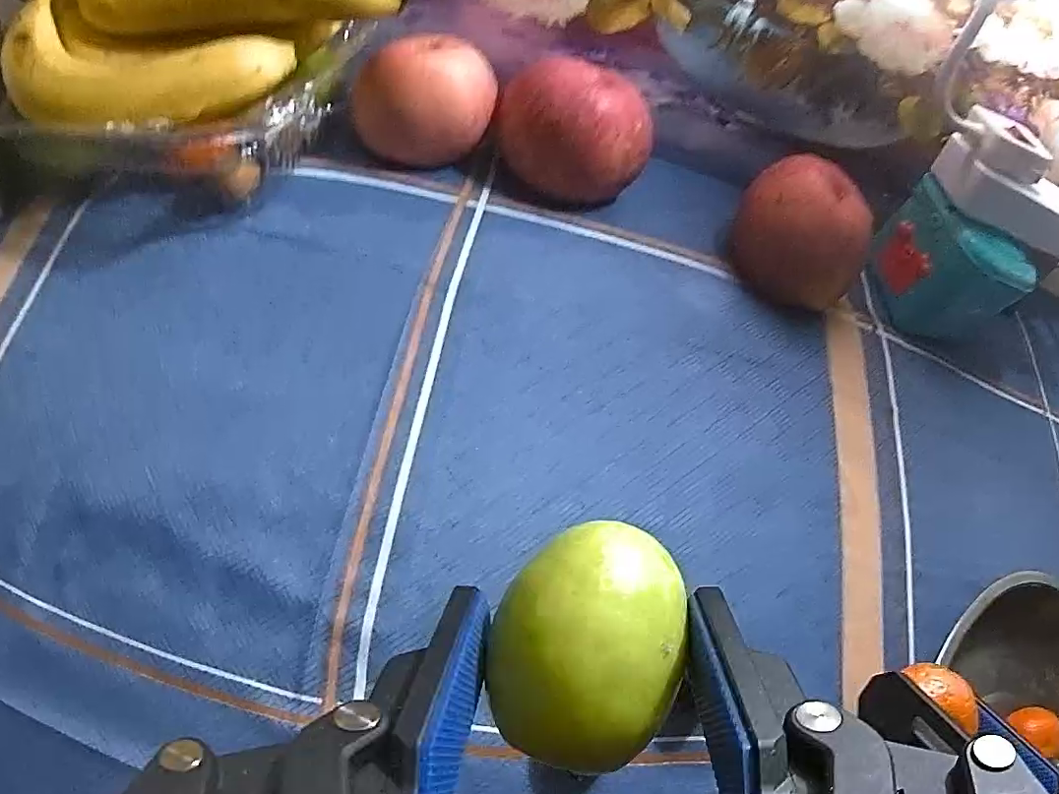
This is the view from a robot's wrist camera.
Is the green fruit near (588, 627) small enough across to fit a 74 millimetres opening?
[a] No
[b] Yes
b
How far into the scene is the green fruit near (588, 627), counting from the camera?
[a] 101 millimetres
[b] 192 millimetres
a
